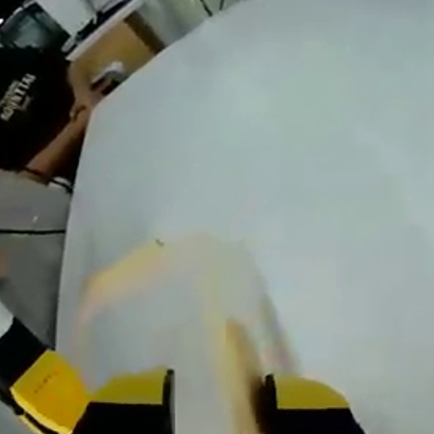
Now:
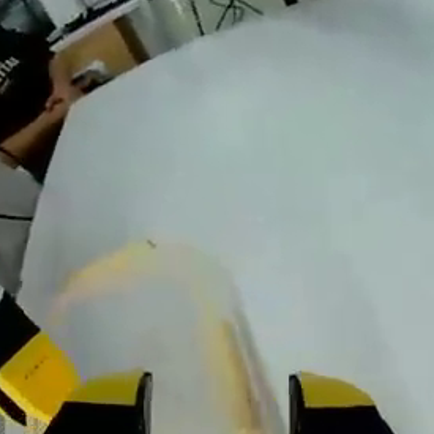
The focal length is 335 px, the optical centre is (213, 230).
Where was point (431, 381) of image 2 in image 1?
out of view
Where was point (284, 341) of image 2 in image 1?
[305, 328]
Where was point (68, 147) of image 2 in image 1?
[91, 154]
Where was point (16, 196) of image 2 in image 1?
[50, 210]
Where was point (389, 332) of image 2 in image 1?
[415, 309]
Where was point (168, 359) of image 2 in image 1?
[189, 353]
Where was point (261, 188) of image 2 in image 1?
[274, 167]
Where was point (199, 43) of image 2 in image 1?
[208, 24]
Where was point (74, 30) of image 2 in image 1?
[87, 36]
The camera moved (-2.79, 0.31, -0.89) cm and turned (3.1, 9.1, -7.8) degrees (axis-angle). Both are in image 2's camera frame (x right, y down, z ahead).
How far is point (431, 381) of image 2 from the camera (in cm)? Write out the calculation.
In image 1: out of view, so can't triangulate
Depth ≈ 14.1 cm
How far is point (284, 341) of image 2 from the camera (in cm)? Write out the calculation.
In image 1: (305, 328)
Lens distortion: too large to triangulate
Depth ≈ 19.0 cm
